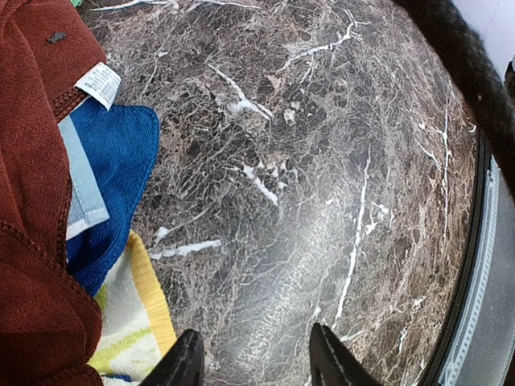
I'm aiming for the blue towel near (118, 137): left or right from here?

left

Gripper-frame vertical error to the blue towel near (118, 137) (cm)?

5.3 centimeters up

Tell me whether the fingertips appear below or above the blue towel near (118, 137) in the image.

below

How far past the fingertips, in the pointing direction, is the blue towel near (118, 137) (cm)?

~10.7 centimeters

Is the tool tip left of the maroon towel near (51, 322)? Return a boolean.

false

